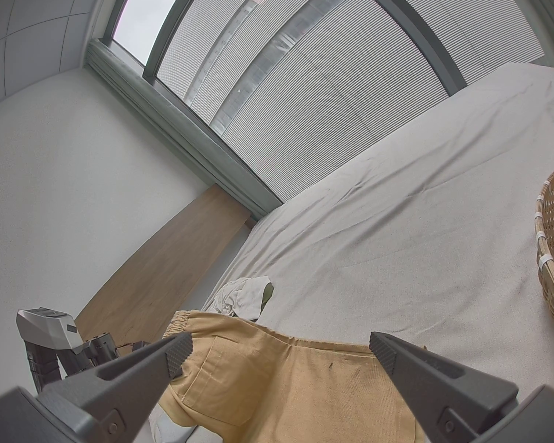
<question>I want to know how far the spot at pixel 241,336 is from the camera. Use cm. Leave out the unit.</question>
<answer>26.0</answer>
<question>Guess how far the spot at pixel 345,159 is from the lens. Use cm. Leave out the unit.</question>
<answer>116.1</answer>
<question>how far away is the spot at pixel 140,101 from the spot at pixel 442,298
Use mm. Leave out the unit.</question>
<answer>1947</answer>
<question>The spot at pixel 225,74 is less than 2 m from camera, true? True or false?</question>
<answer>True.</answer>
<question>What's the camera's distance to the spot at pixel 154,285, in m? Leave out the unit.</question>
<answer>0.885</answer>
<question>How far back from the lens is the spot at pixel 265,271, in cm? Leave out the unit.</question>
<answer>69.2</answer>
